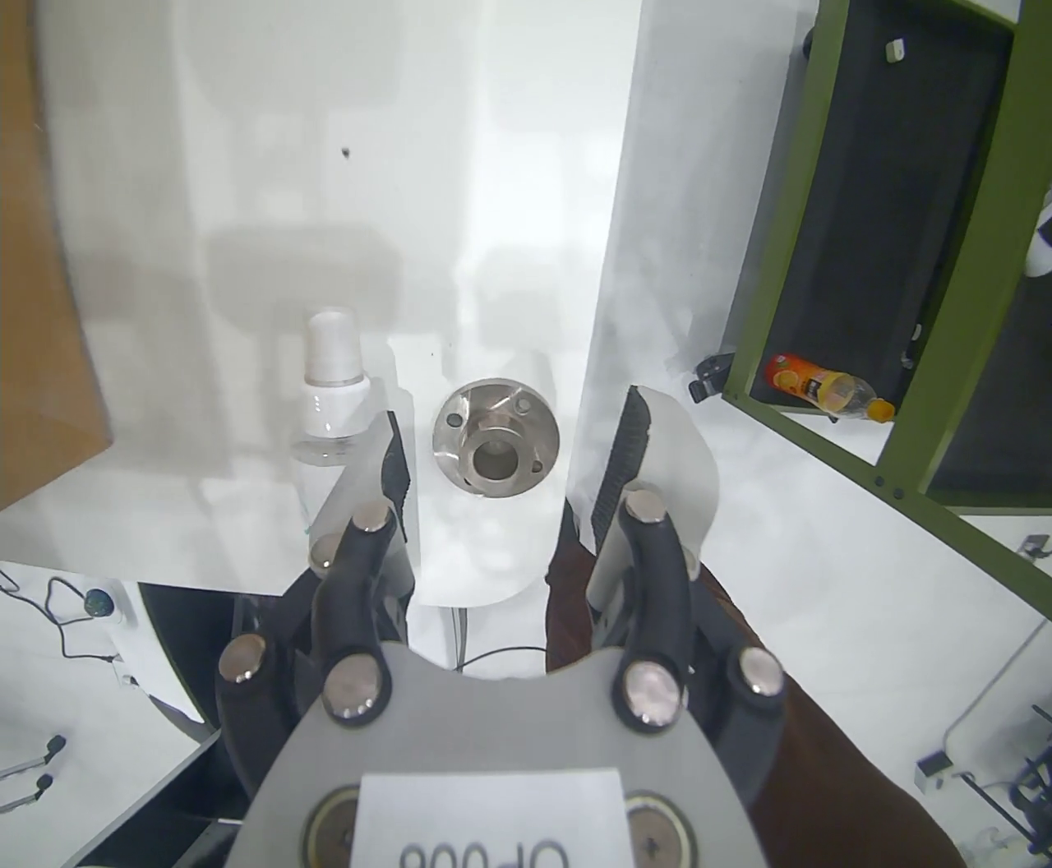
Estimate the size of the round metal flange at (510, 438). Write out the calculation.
Real span ≈ 5.5 cm
Endpoints: (432, 438), (558, 438)
Span in the image = 558 − 432 = 126 px
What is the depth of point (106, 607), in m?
0.535
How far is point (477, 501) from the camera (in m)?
0.191
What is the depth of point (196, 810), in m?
0.527
